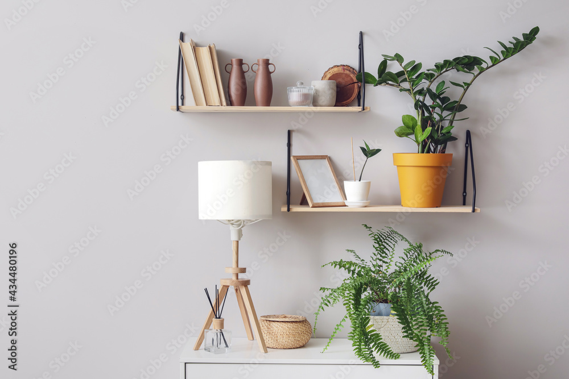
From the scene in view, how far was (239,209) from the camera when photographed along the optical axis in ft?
6.15

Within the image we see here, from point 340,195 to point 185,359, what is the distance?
0.94 m

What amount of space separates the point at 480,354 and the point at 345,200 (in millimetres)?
961

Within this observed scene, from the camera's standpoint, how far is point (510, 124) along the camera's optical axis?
2145mm

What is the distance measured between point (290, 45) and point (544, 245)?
4.88ft

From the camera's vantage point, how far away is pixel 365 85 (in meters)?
2.16

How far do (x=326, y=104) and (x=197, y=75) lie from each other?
1.86ft

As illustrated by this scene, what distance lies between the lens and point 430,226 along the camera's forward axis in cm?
216

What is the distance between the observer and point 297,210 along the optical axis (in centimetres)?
197

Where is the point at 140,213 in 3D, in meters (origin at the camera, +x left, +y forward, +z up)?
(0.67, 2.16, -0.11)

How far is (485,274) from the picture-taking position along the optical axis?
216 cm

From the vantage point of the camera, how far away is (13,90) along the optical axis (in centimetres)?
214

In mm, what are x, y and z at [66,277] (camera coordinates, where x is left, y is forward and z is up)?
(1007, 2162, -408)

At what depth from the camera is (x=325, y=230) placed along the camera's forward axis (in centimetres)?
217

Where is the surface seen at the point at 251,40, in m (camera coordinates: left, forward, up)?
(0.15, 2.14, 0.69)

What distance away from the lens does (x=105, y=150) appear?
84.7 inches

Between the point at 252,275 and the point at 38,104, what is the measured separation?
4.14 feet

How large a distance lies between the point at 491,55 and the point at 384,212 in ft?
2.86
